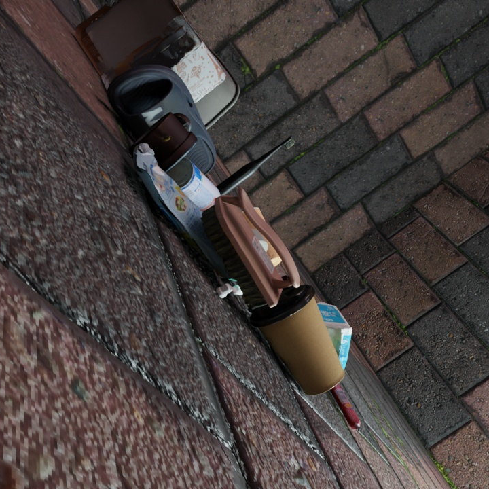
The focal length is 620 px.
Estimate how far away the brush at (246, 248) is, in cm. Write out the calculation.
Opposite edges: (214, 199), (280, 296)
True span across the view ≈ 14.2 cm
Span in pixels = √((280 − 214)² + (296 − 199)²) = 117 px
Distance = focal length × true span / span in pixels = 620 × 14.2 / 117 = 75.2 cm
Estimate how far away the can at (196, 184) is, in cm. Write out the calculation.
Opposite edges: (174, 165), (213, 204)
True span across the view ≈ 8.6 cm
Span in pixels = √((213 − 174)² + (204 − 165)²) = 55 px
Distance = focal length × true span / span in pixels = 620 × 8.6 / 55 = 96.9 cm
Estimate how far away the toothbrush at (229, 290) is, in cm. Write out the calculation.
Opposite edges: (216, 291), (240, 287)
True span across the view ≈ 3.2 cm
Span in pixels = √((240 − 216)² + (291 − 287)²) = 24 px
Distance = focal length × true span / span in pixels = 620 × 3.2 / 24 = 82.7 cm
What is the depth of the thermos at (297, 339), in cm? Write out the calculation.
Opposite edges: (282, 292), (320, 393)
True span across the view ≈ 14.2 cm
Span in pixels = √((320 − 282)² + (393 − 292)²) = 108 px
Distance = focal length × true span / span in pixels = 620 × 14.2 / 108 = 81.5 cm
